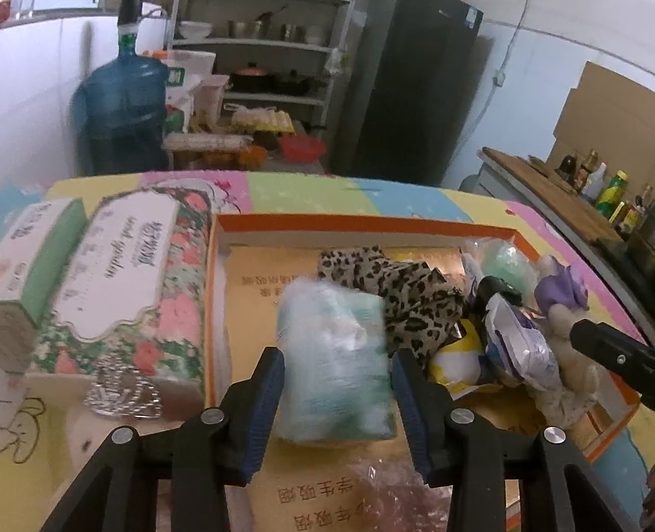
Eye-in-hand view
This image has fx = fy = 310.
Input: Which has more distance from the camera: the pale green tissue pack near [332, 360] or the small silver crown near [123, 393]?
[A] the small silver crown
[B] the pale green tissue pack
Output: B
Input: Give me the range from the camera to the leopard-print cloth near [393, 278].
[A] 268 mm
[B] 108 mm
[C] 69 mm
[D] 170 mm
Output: D
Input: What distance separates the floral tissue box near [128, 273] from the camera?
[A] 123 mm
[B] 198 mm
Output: A
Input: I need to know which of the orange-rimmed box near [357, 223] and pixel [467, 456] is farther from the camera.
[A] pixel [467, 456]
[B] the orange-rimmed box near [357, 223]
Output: B
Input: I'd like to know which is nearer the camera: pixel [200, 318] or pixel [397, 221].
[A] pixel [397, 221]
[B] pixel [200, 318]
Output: B
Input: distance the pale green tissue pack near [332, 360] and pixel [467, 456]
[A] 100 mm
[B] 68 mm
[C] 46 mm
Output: B
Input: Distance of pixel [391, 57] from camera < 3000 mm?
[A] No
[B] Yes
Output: B
